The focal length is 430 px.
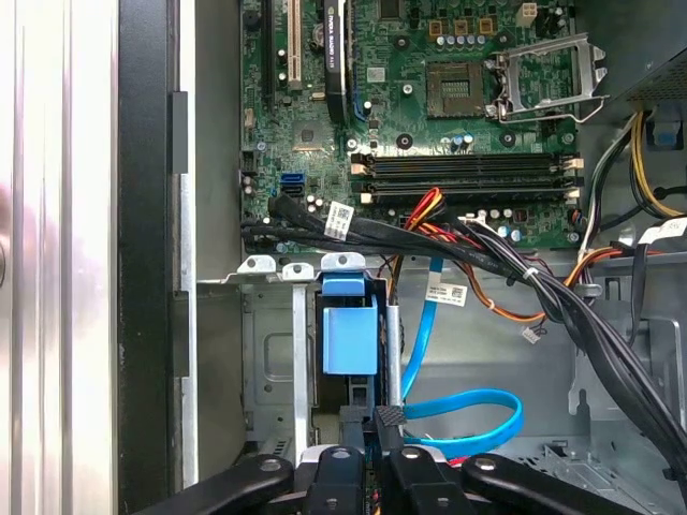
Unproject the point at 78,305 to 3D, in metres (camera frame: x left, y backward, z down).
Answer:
(0.207, -0.334, 0.034)

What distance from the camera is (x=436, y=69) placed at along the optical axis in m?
0.31

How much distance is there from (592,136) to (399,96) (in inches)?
5.80

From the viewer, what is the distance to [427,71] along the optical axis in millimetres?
313

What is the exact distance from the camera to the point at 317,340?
0.560 feet

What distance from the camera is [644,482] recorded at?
0.25 meters

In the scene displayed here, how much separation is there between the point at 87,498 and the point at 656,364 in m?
0.43

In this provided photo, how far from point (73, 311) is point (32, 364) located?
2.07 inches

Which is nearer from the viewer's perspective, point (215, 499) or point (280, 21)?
point (215, 499)

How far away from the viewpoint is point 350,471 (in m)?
0.10

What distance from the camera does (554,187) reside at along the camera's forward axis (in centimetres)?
29.3

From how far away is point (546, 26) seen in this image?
1.017ft

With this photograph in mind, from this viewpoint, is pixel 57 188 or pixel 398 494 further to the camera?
pixel 57 188

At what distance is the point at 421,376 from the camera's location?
0.32 m

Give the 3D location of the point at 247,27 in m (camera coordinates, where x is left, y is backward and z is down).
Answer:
(0.071, -0.319, -0.177)

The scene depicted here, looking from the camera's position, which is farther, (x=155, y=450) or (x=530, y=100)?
(x=530, y=100)

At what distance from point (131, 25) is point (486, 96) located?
24.3 centimetres

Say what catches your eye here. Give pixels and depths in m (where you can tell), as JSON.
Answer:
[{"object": "low grey perforated drive cage", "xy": [269, 366], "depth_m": 0.321}, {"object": "bare grey floor", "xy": [483, 355], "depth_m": 0.320}, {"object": "looping light-blue cable", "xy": [509, 403]}]
